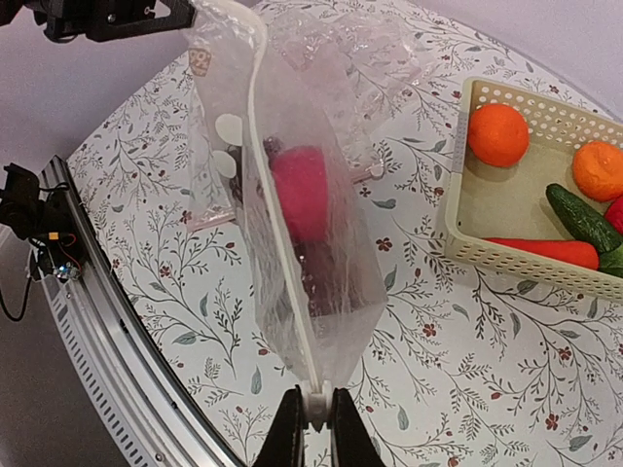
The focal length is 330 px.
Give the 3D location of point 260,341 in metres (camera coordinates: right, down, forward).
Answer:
(-0.056, 0.118, 0.339)

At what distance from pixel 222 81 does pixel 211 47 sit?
0.026m

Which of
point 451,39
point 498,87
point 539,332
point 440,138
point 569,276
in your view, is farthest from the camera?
point 451,39

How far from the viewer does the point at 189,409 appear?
1.054 ft

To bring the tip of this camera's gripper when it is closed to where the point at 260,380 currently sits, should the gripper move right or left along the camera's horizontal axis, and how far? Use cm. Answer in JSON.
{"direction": "left", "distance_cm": 5.7}

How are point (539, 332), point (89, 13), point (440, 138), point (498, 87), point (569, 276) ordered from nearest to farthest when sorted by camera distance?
point (89, 13) < point (569, 276) < point (539, 332) < point (498, 87) < point (440, 138)

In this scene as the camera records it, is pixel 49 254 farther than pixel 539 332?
Yes

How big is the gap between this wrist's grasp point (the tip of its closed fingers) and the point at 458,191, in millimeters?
240

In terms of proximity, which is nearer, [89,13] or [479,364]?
[89,13]

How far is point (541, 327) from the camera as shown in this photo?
0.944 feet

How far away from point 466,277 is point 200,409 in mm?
326

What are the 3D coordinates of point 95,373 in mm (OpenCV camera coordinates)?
(-292, 190, 353)

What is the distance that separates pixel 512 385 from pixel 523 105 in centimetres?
31.7

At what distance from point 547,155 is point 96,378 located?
2.197ft

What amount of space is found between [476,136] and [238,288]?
317 millimetres

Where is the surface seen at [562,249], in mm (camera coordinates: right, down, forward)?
(256, 18, 275)

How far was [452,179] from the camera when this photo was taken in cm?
28.2

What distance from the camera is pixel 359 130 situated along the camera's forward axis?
0.421 metres

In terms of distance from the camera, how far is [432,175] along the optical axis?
1.240ft

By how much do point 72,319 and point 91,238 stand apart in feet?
0.425

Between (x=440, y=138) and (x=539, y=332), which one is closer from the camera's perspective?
(x=539, y=332)

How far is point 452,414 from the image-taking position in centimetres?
27.5

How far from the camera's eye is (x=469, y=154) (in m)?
0.374

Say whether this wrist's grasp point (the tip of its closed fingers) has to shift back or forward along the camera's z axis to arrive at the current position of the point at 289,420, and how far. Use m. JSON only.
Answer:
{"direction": "back", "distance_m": 0.020}

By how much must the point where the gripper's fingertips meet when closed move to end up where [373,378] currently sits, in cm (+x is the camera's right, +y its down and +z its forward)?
(5.9, 9.4, 21.2)

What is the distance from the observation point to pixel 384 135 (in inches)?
16.23

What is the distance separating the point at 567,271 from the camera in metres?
0.244
